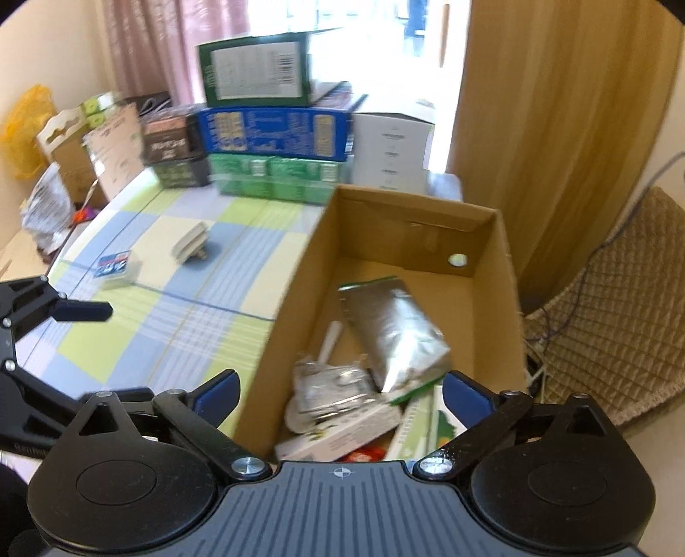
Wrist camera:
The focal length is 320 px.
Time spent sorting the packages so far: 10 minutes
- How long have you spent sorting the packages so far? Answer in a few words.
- 10 minutes
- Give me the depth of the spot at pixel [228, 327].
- 442 millimeters
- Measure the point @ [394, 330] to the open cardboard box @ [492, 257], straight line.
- 164 millimeters
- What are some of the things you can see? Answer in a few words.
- Cardboard box, silver pouch, checked tablecloth, stacked boxes, curtain
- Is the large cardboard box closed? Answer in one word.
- No
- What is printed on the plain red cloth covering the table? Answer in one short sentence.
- The tablecloth isn't plain red; it has blue, green and pale yellow checks.
